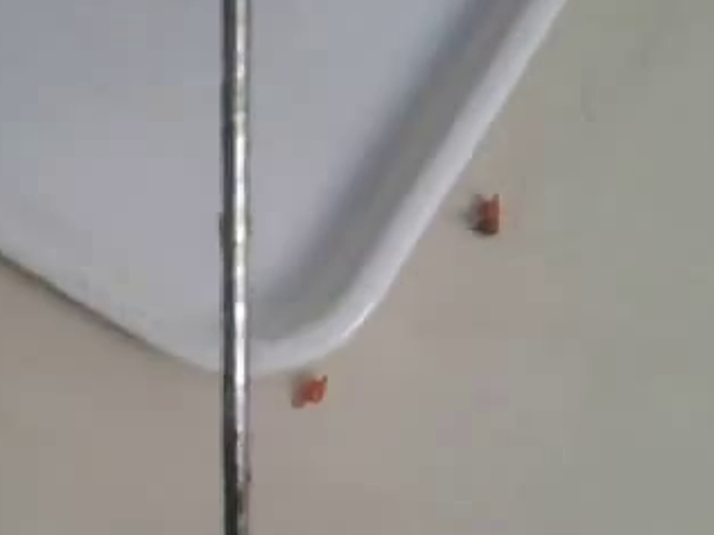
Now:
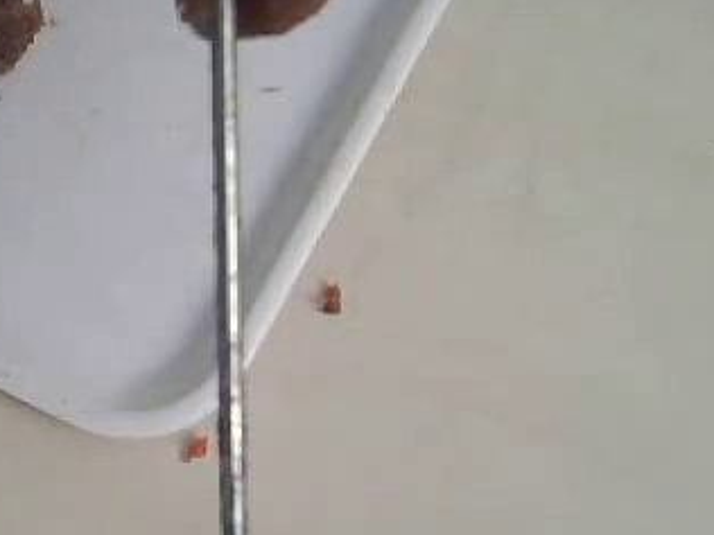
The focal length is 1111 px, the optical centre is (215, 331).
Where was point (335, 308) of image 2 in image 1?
[492, 227]
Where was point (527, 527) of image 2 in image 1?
out of view
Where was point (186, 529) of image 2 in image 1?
[294, 485]
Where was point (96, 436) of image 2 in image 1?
[189, 365]
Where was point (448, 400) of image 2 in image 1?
[629, 353]
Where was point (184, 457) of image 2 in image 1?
[296, 400]
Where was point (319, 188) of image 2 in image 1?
[485, 77]
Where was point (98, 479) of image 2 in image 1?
[190, 417]
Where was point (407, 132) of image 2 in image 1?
[597, 12]
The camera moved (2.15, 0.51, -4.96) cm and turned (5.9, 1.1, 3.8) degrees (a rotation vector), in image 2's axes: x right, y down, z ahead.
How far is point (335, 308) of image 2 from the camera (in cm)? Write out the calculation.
Match in image 1: (492, 227)
Lens distortion: small
With the camera's turn undone = (492, 227) rotated by (-5.9, -1.1, -3.8) degrees = (464, 325)
Shift in x = 464 - 335 = 129 px
Pixels from centre = 464 - 215 = 249 px
Depth = (focal length * move right - pixels from centre * move ahead) / shift = (1111 * 2.15 - 249 * (-4.96)) / 129 = (2388.65 - (-1235.04)) / 129 = 3623.69 / 129 = 28.1 cm
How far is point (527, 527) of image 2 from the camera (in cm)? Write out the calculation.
Match in image 1: out of view, so can't triangulate
Estimated depth ~ 25.7 cm
